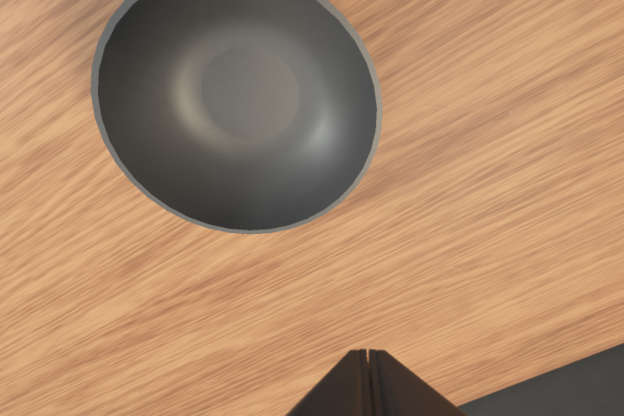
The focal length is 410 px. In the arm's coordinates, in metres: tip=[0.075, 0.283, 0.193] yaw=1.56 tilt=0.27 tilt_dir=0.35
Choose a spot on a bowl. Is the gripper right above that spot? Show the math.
Bowl: at (237, 108)
Where the gripper would land: (331, 154)
Error right in the picture ~ -0.053 m
Error up in the picture ~ 0.023 m
Picture right, in the arm's axes = (cos(yaw), sin(yaw)) = (cos(1.56), sin(1.56)) = (0.011, 1.000)
Picture up, in the arm's axes = (-sin(yaw), cos(yaw)) = (-1.000, 0.011)
Move = error right * picture right + error up * picture up = -0.053 * (0.011, 1.000) + 0.023 * (-1.000, 0.011) = (-0.024, -0.053) m
Target = tip + move = (0.075, 0.283) + (-0.024, -0.053) = (0.051, 0.230) m
Length of the move = sqrt((-0.024)**2 + (-0.053)**2) = 0.058 m
Lined up (within 0.02 m)? 0.058 >= 0.02, so no
